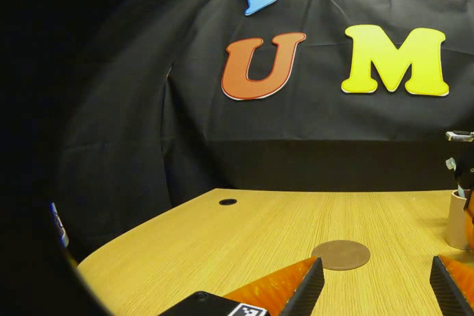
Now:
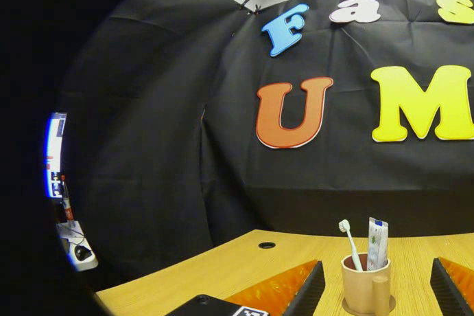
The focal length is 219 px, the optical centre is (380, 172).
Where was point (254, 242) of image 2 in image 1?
[214, 200]
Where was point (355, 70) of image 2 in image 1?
[330, 27]
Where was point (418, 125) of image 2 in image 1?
[389, 79]
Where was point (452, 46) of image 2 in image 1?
[430, 13]
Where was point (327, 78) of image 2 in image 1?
[300, 33]
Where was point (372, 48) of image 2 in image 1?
[350, 8]
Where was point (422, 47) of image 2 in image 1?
[400, 11]
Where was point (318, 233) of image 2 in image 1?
[282, 188]
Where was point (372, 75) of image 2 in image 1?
[347, 31]
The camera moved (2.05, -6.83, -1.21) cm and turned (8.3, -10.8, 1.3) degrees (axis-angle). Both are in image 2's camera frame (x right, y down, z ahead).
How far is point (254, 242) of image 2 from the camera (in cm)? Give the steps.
Same point in image 1: (214, 200)
Lens distortion: too large to triangulate
Depth: about 53.7 cm
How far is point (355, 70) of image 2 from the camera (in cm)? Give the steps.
Same point in image 1: (330, 27)
Lens distortion: too large to triangulate
Depth: about 67.6 cm
